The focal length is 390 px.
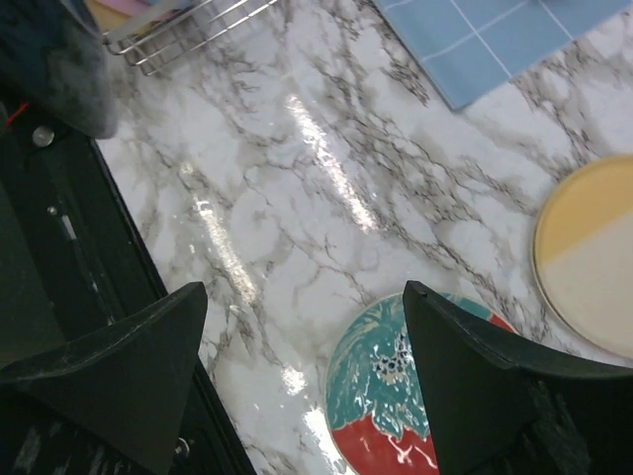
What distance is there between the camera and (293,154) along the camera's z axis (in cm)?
46.9

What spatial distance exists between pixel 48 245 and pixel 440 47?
544 millimetres

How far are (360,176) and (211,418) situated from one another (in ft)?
1.06

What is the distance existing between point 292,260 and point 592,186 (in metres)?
0.34

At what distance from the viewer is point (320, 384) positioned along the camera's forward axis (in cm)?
42.7

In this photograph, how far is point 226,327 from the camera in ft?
1.47

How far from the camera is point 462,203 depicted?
437 mm

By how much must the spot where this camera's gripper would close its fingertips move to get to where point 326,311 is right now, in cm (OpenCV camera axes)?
(1.5, 6.1, 28.9)

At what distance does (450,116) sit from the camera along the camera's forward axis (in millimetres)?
453

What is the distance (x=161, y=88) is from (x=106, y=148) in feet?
0.35

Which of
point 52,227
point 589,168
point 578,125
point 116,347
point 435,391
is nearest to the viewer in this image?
point 116,347

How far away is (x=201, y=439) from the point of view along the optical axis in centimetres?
42.9

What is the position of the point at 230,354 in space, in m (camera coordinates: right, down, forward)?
(-0.101, 0.132, 0.444)

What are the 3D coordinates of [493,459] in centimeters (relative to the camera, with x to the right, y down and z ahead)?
(3.4, 4.4, 7.6)

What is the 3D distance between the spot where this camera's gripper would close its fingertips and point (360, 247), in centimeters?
30.0

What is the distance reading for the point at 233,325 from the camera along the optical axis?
0.45 m

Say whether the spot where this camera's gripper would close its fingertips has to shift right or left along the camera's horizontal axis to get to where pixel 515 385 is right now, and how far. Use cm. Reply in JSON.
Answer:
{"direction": "right", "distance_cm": 3.9}

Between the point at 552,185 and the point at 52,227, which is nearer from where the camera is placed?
the point at 552,185

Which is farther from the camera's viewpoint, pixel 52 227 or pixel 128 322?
pixel 52 227

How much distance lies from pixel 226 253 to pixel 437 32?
36.9 centimetres

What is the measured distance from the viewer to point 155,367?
104 millimetres

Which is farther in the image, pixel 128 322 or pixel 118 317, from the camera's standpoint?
pixel 118 317

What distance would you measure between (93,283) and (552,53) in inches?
24.17

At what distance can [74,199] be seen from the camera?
49.4 cm

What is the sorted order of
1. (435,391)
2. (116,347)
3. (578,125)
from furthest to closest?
(578,125) → (435,391) → (116,347)

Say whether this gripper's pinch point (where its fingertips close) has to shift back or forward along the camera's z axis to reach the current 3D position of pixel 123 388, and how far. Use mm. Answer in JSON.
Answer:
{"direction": "back", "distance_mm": 62}

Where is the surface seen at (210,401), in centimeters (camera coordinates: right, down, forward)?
(-12.4, 18.4, 44.0)
